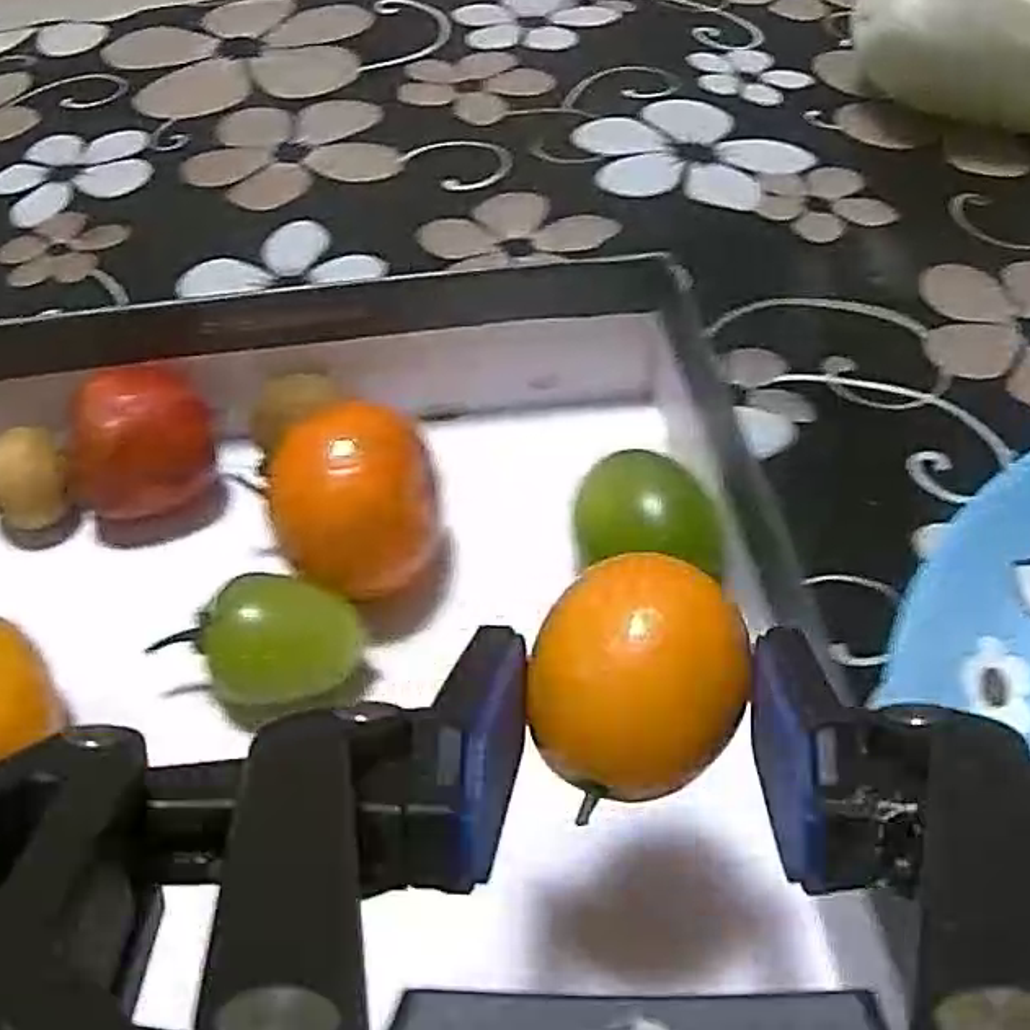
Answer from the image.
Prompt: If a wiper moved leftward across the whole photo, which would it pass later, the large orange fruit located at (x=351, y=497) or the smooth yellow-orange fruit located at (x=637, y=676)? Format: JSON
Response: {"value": "the large orange fruit"}

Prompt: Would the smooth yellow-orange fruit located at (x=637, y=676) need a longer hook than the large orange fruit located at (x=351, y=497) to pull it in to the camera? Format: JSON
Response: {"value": "no"}

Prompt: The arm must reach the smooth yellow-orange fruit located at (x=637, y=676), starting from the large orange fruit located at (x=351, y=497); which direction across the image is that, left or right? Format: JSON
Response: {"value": "right"}

